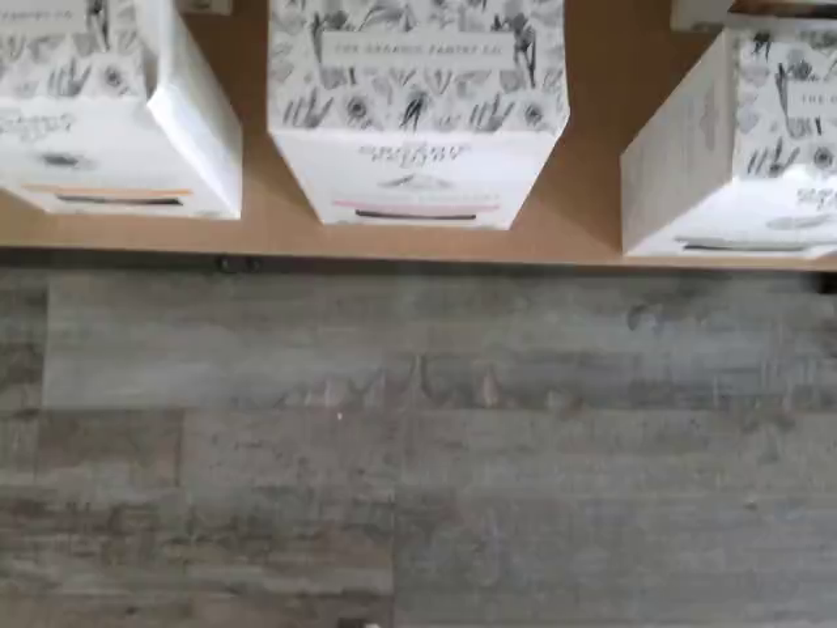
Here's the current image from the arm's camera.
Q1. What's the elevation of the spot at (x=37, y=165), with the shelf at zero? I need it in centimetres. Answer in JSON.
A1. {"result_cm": 11}

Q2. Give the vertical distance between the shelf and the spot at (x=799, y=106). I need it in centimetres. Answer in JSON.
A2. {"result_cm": 19}

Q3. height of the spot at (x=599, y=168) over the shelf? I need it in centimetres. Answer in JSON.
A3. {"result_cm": 0}

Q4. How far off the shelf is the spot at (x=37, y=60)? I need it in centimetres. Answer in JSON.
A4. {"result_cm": 18}

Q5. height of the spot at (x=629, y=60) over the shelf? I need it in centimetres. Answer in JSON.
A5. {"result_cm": 0}

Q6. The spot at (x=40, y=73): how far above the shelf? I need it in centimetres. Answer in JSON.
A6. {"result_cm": 18}

